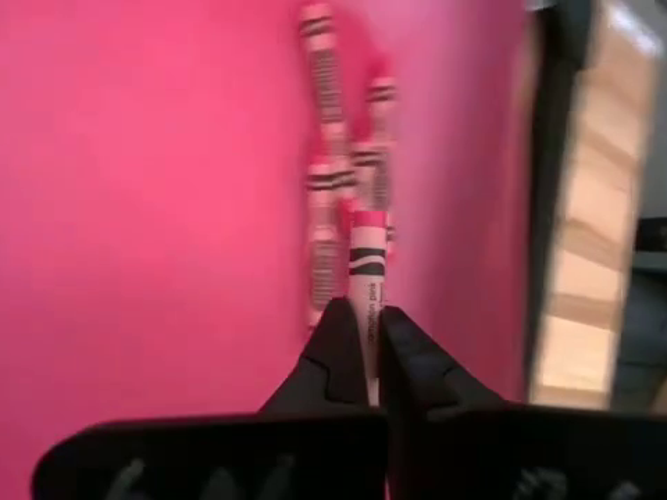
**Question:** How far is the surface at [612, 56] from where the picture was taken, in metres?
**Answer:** approximately 0.297 metres

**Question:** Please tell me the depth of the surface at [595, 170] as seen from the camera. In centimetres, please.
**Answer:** approximately 29.1 centimetres

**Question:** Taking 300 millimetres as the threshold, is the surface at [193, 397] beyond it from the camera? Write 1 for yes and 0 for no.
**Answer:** 0

